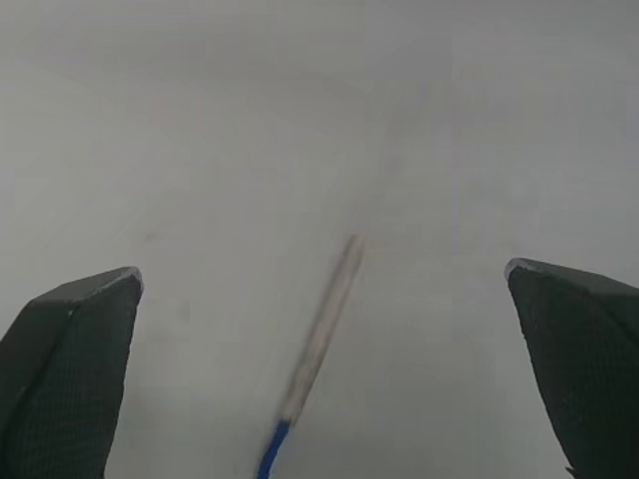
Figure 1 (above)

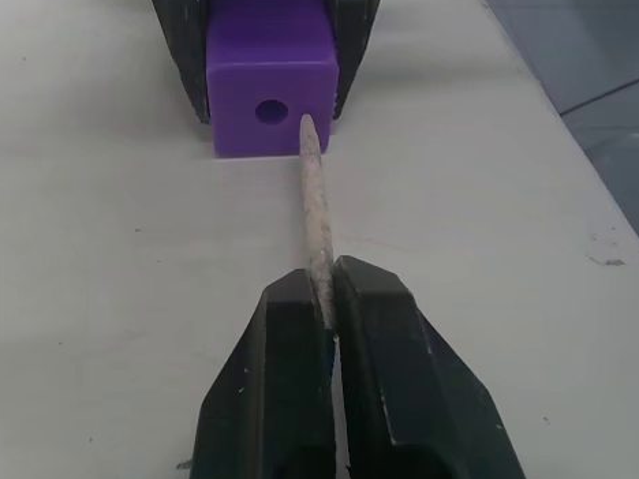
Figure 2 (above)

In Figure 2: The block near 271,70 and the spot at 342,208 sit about 3.5 cm from each other.
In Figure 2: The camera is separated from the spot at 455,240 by 12.3 cm.
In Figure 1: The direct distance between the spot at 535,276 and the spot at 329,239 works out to 6.2 cm.
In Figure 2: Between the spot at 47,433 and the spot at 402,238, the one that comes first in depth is the spot at 47,433.
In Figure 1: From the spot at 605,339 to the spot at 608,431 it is 1.3 cm.
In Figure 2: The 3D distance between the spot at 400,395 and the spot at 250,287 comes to 5.4 cm.
